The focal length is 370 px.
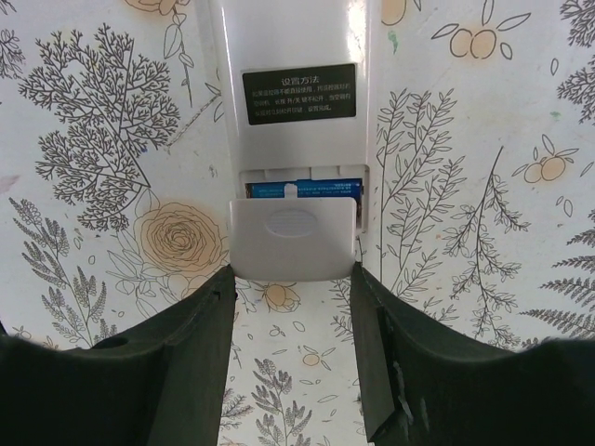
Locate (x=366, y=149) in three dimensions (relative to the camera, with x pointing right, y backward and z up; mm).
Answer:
(25, -130, 28)

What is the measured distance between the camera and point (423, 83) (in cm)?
13.5

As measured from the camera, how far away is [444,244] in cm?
16.8

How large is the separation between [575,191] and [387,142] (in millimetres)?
85

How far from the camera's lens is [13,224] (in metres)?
0.167

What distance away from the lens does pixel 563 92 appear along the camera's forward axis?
0.446ft

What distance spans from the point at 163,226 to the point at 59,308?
3.18 inches

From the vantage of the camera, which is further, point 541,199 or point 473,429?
point 541,199

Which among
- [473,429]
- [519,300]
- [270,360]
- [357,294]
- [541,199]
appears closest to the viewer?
[473,429]

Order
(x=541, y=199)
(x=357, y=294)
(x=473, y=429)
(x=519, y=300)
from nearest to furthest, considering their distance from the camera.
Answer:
(x=473, y=429) → (x=357, y=294) → (x=541, y=199) → (x=519, y=300)

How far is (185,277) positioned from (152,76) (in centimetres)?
9.2

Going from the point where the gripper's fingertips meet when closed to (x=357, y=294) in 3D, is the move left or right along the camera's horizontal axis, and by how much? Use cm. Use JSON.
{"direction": "right", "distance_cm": 2.2}

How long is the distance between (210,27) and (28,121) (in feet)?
0.274

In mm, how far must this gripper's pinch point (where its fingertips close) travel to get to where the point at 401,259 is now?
55

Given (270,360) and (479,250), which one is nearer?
(479,250)

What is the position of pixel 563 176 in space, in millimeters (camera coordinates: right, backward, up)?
(111, -151, 21)

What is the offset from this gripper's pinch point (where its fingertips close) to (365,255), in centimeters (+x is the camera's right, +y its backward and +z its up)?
(3.3, -2.2, 0.6)

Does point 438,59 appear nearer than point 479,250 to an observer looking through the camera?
Yes

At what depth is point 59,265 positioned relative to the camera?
0.177 meters

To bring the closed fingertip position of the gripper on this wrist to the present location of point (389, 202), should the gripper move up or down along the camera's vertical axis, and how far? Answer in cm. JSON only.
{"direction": "up", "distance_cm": 3.0}

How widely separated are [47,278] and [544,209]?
23.6cm

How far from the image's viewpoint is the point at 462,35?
0.128m

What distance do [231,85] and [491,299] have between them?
15.8 centimetres

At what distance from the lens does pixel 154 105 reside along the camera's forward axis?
14.1cm

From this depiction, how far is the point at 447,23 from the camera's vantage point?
12.6 cm

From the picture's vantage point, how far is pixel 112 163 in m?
0.152

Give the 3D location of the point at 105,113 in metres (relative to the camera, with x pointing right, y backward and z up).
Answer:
(-0.076, -0.142, 0.045)
